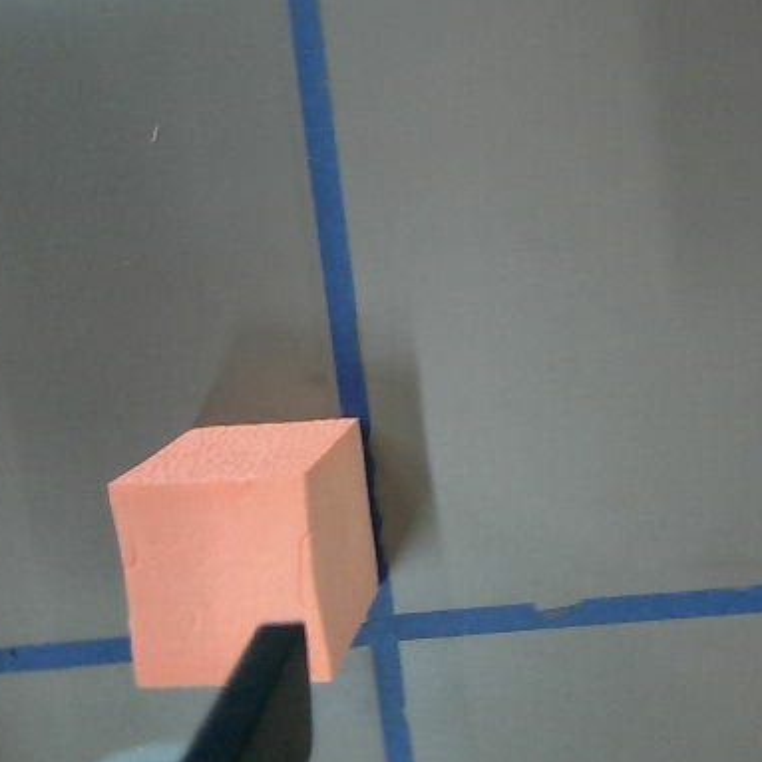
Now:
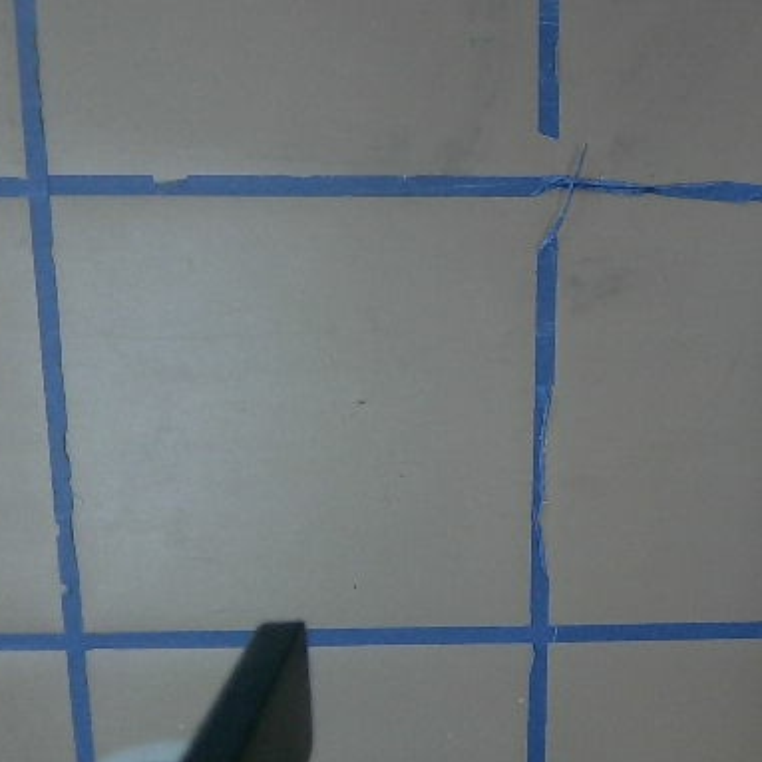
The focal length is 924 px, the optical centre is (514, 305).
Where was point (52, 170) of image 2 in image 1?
[404, 610]
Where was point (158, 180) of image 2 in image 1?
[541, 607]
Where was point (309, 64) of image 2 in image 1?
[744, 437]
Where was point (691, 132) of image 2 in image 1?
out of view
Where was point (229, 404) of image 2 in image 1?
out of view
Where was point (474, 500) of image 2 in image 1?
out of view
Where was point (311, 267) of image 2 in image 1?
[759, 707]
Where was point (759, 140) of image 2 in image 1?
out of view
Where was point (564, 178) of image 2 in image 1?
out of view
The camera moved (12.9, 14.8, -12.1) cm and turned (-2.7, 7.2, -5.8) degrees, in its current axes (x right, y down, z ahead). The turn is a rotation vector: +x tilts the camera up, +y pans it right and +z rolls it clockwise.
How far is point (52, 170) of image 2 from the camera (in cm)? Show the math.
In image 1: (404, 610)
Lens distortion: small
Corrected for the turn = (404, 610) rotated by (2.7, -7.2, 5.8) degrees = (258, 551)
Shift in y = 551 − 170 = 381 px
Pixels from centre = 551 − 305 = 246 px
Depth = (focal length × move down − pixels from centre × move ahead) / shift = (924 × 14.8 − 246 × (-12.1)) / 381 = (13675.2 − (-2976.6)) / 381 = 16651.8 / 381 = 43.7 cm
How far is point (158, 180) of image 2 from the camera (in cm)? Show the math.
In image 1: (541, 607)
Lens distortion: small
Corrected for the turn = (541, 607) rotated by (2.7, -7.2, 5.8) degrees = (397, 557)
Shift in y = 557 − 180 = 377 px
Pixels from centre = 557 − 305 = 252 px
Depth = (focal length × move down − pixels from centre × move ahead) / shift = (924 × 14.8 − 252 × (-12.1)) / 377 = (13675.2 − (-3049.2)) / 377 = 16724.4 / 377 = 44.4 cm
